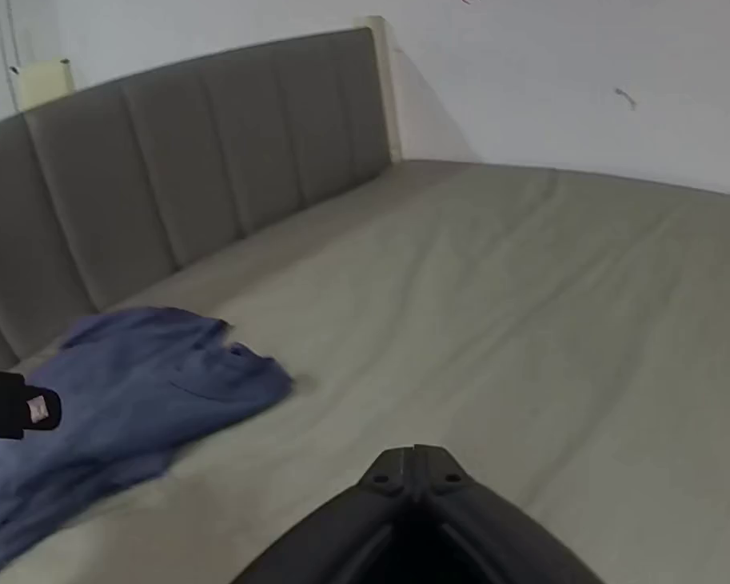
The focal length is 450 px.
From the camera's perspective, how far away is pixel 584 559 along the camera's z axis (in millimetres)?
242

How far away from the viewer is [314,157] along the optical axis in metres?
0.952

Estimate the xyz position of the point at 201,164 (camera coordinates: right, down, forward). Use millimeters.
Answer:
(-298, -225, 770)

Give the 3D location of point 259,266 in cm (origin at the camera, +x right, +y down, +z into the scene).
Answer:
(-17.2, -4.0, 72.8)

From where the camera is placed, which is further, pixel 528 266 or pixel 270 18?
pixel 270 18

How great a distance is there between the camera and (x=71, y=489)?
363mm

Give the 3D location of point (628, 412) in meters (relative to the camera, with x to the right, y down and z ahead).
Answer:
(0.222, 0.106, 0.336)

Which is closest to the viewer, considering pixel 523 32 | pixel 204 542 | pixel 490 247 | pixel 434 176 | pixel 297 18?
pixel 204 542

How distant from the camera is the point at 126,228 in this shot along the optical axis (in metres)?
0.701

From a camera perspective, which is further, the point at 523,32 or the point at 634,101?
the point at 523,32

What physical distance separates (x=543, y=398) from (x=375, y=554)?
342 millimetres

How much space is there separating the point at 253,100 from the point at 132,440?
0.650 metres

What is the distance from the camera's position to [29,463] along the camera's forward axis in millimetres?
382

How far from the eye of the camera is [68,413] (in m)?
0.448

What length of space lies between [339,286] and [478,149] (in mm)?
607

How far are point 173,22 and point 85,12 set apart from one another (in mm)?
1462

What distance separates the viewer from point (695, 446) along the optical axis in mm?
285

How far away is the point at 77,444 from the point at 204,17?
1.669 meters

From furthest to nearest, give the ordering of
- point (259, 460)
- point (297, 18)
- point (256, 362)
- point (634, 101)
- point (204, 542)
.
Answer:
point (297, 18) > point (634, 101) > point (256, 362) > point (259, 460) > point (204, 542)

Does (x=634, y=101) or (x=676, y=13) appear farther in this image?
(x=634, y=101)

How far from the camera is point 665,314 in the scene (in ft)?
1.408

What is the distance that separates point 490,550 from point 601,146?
94.0cm

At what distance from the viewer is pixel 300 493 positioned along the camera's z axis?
1.120 ft
